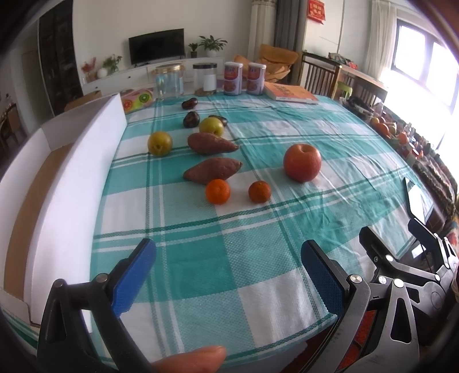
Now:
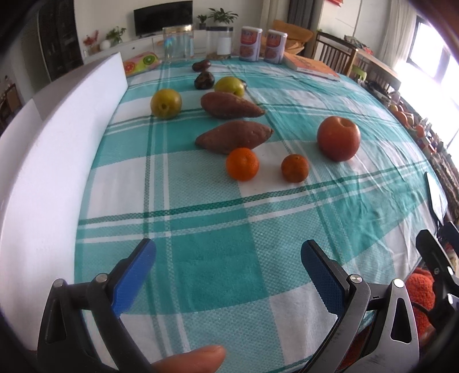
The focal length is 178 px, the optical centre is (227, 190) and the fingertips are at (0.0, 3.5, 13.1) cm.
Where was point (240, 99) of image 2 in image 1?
[218, 138]
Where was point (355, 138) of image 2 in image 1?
[315, 161]
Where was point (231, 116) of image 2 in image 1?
[211, 153]
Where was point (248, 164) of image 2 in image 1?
[221, 192]
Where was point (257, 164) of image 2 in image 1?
[228, 191]
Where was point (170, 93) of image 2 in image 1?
[163, 136]
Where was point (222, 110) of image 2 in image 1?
[203, 148]
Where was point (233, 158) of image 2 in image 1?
[210, 187]
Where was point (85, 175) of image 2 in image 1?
[97, 201]
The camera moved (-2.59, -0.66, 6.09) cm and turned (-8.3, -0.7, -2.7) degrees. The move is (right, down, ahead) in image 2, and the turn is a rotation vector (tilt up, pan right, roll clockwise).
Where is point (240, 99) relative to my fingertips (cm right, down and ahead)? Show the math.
Same point in image 1: (218, 138)
Lens distortion: too large to triangulate
Depth by eye ≈ 22.5 cm
Right of the camera ≈ 1.9 cm
Down from the camera ≈ -12.7 cm
From the fingertips = (right, down, depth) - fingertips = (1.9, -12.7, 22.5) - (0.0, 3.5, 13.1) = (1.9, -16.2, 9.4) cm
If I closed now, would that point be between the fingertips? no
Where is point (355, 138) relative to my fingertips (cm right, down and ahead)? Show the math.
Same point in image 1: (315, 161)
Lens distortion: too large to triangulate
Depth by eye ≈ 18.3 cm
Right of the camera ≈ 17.0 cm
Down from the camera ≈ -6.9 cm
From the fingertips = (right, down, depth) - fingertips = (17.0, -6.9, 18.3) - (0.0, 3.5, 13.1) = (17.0, -10.4, 5.2) cm
If I closed now, would that point be between the fingertips? no
